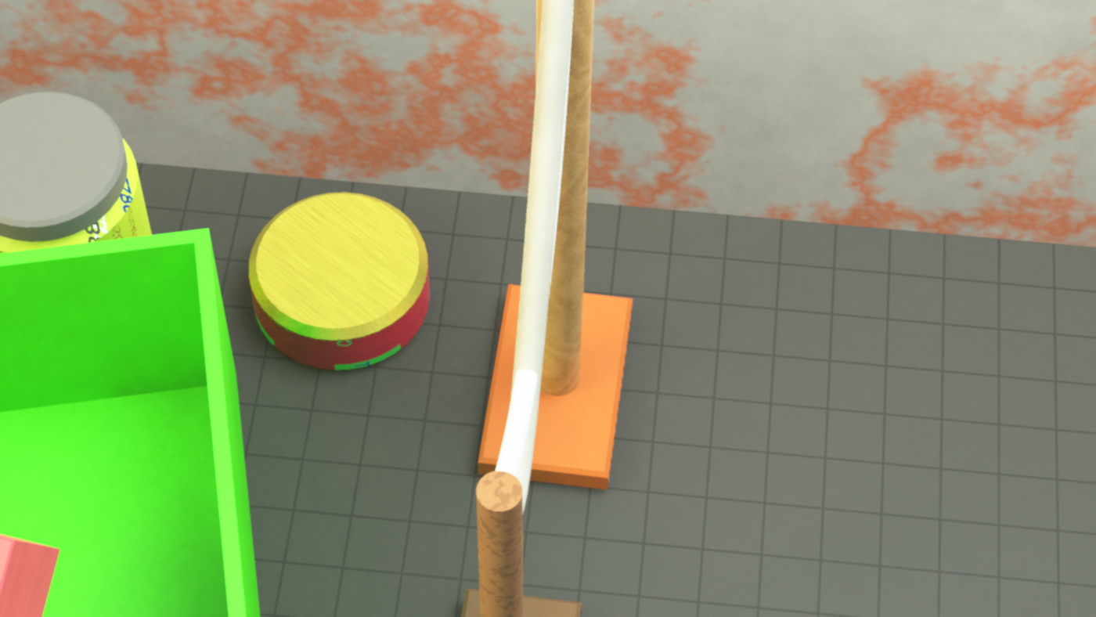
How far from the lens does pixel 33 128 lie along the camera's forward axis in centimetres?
108.0

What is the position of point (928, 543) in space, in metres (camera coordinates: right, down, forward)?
(0.174, 0.107, 1.107)

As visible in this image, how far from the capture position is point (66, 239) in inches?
42.00

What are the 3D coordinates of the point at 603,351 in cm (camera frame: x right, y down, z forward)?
(2.6, 2.0, 114.4)

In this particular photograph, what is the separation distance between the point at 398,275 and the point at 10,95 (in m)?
0.627

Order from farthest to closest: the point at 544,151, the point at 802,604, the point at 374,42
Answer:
1. the point at 374,42
2. the point at 802,604
3. the point at 544,151

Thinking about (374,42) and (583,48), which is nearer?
(583,48)

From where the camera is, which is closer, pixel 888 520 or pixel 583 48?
pixel 583 48

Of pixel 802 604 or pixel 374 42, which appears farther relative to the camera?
pixel 374 42

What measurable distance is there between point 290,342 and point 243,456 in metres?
0.061

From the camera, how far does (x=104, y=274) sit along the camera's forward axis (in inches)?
41.66

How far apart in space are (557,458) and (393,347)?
10.0 cm

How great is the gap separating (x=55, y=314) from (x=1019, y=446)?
447 mm

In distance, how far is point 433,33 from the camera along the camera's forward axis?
1574 millimetres

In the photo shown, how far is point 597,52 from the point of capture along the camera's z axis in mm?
1573

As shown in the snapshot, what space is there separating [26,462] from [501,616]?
0.297 metres

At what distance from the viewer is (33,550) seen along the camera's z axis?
922 millimetres

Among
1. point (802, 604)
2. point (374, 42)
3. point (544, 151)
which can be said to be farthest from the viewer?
point (374, 42)

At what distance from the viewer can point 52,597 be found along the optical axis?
108.4 centimetres

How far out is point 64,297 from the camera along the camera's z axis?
106.8 centimetres

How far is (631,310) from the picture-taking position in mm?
1165

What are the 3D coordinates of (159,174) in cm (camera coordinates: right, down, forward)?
(-19.5, -6.7, 121.7)

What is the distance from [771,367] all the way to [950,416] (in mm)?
87
